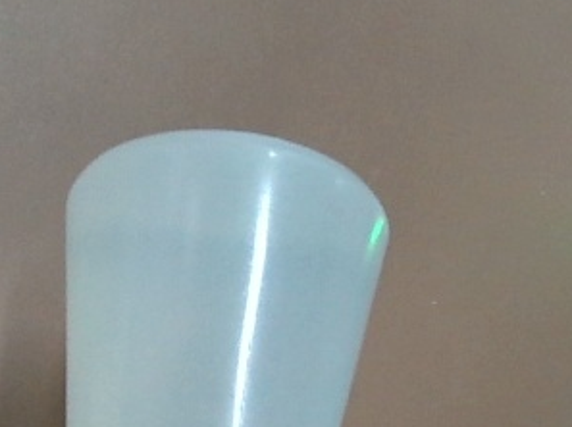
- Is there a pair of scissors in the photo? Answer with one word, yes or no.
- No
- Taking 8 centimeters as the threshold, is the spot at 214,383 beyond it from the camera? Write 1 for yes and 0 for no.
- 1
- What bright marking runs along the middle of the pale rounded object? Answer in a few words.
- a long white streak of glare
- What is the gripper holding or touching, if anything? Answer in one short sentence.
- No gripper fingers are in view, so nothing can be seen being held or touched by them.
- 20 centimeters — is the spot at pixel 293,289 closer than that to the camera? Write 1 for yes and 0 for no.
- 1
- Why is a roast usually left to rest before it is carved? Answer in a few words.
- so it keeps its juices
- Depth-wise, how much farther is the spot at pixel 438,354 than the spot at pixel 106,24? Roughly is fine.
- 8 centimeters.
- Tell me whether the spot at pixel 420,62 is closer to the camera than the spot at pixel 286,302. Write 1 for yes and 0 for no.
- 0
